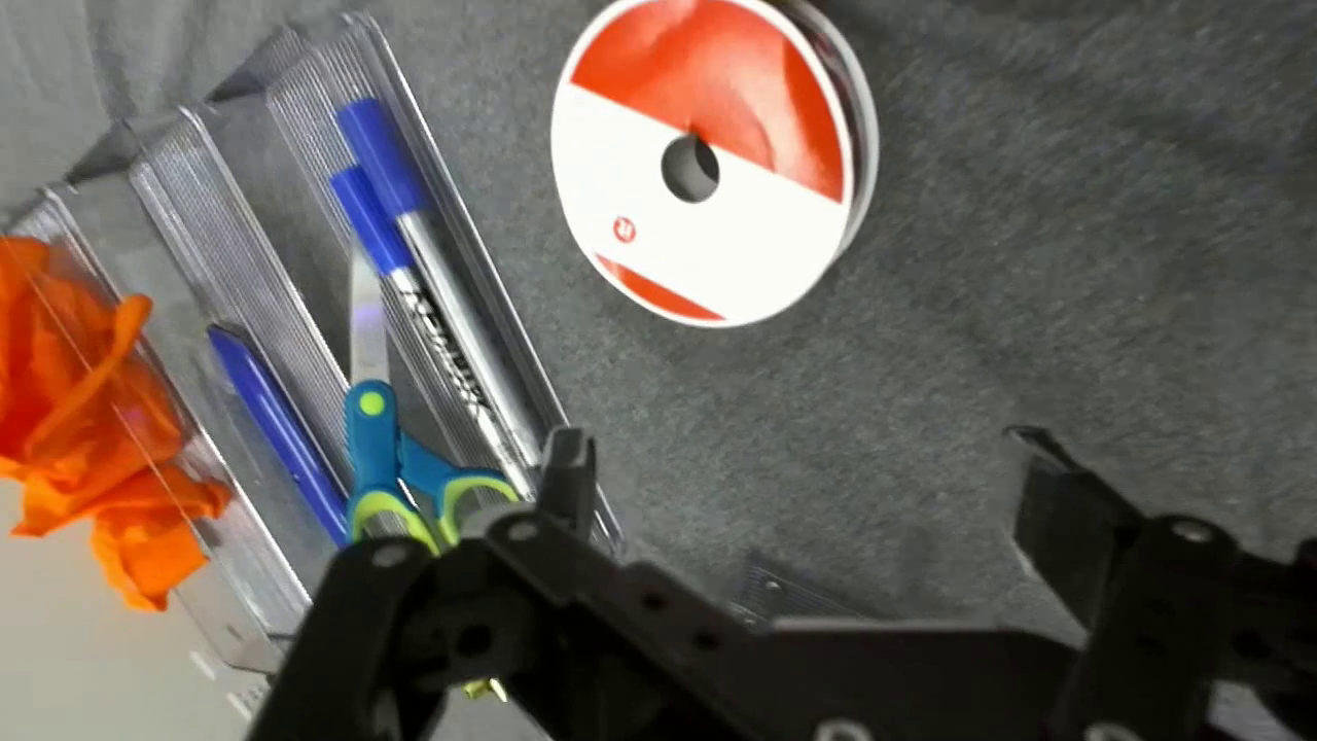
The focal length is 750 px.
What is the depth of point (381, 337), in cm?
33.6
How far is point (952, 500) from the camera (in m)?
0.263
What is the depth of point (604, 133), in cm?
23.5
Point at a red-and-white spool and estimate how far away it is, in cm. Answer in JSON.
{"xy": [724, 70], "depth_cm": 20.8}
